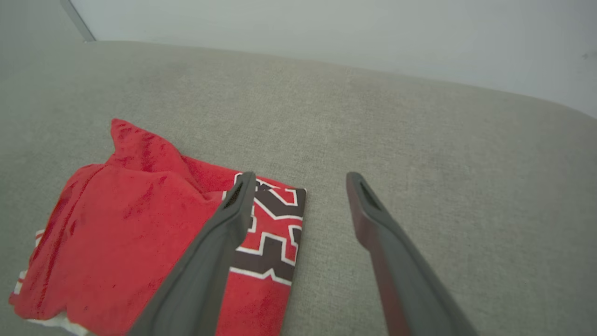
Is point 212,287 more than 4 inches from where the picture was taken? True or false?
False
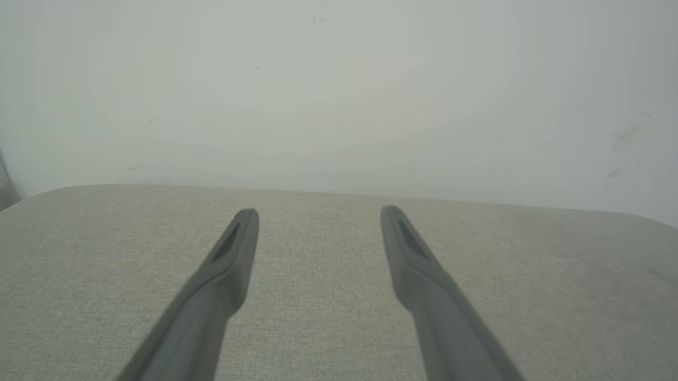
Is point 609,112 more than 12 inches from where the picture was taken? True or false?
True
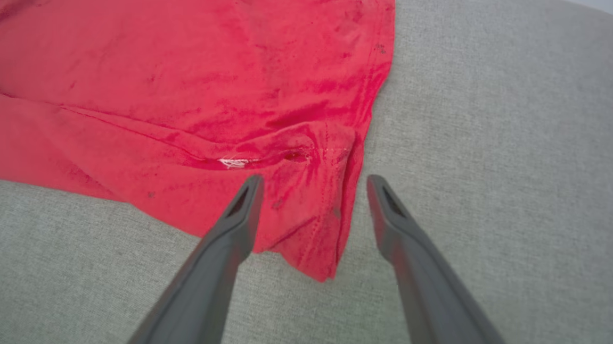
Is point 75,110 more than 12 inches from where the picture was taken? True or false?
False
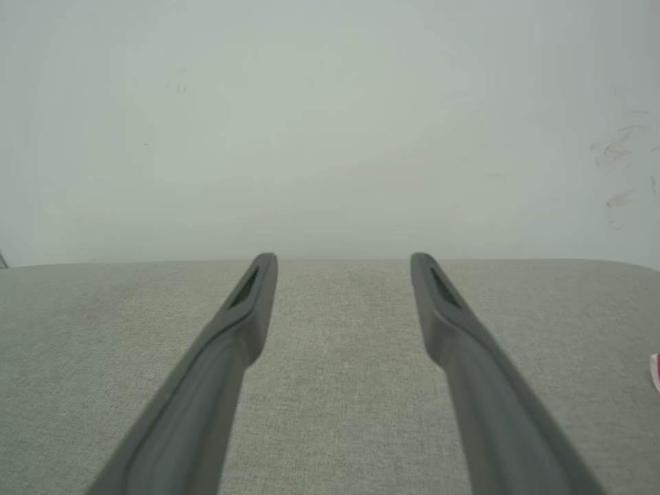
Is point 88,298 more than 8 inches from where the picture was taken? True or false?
True
